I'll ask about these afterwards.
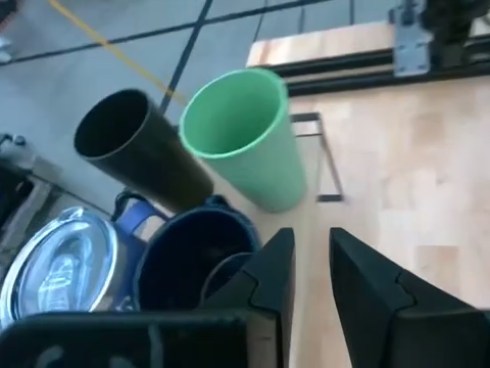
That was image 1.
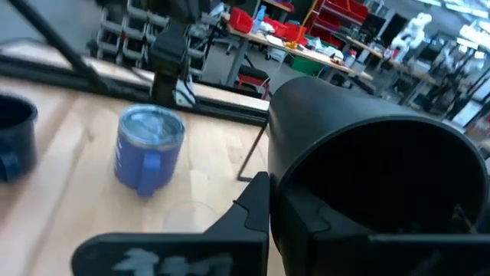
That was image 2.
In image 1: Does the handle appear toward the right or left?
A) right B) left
B) left
